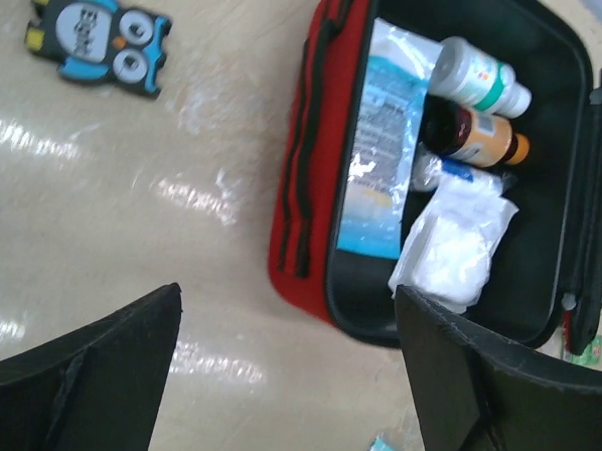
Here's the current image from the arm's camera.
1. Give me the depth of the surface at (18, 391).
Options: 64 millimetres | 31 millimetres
64 millimetres
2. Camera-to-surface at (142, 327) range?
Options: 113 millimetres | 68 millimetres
113 millimetres
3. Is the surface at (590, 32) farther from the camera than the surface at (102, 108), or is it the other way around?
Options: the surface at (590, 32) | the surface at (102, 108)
the surface at (590, 32)
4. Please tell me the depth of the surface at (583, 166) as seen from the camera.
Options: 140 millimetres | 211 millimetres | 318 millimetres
318 millimetres
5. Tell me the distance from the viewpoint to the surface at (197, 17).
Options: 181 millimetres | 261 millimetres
261 millimetres
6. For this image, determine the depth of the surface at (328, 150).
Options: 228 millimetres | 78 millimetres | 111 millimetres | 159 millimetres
228 millimetres
